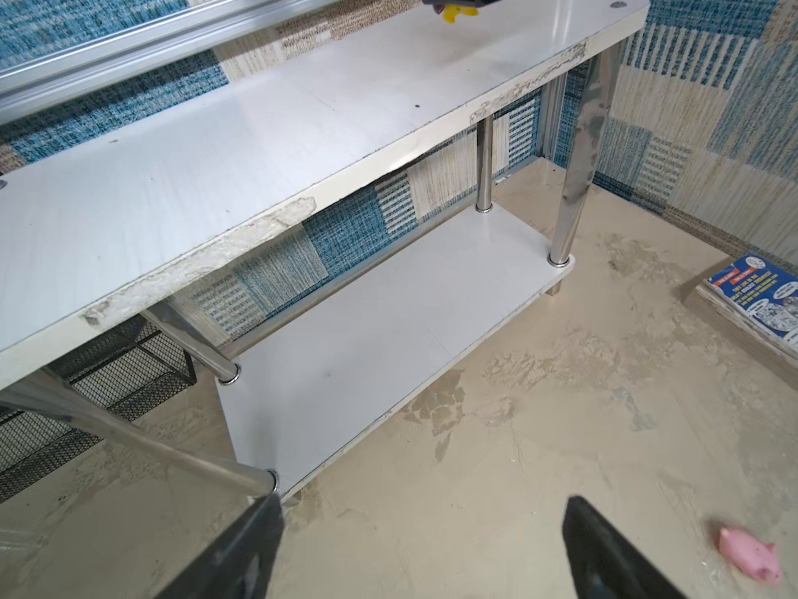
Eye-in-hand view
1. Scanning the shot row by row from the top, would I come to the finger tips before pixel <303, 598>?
Yes.
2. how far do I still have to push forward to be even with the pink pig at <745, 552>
Close to 10.9 centimetres.
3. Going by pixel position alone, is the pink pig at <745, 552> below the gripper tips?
Yes.
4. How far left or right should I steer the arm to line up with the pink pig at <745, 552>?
Looks like 30.1 centimetres to the right.
